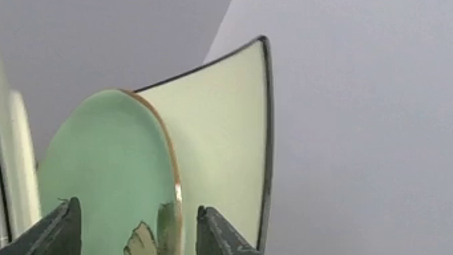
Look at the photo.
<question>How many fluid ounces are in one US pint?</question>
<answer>16 fluid ounces.</answer>
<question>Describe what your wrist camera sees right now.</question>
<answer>A green round plate with a brown rim stands on edge, with a cream plate with a dark rim standing behind it. The edge of another pale item shows at the left, and dark gripper fingers reach in from the bottom. The background is plain grey.</answer>
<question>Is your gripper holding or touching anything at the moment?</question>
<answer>The dark fingers are on either side of the green plate's edge, but I can't tell whether they are touching it.</answer>
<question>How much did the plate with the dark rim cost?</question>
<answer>I can't tell from a photo.</answer>
<question>Which is closer to your fingertips, the green flower plate at 116,230 or the square plate at 231,164?</question>
<answer>The square plate.</answer>
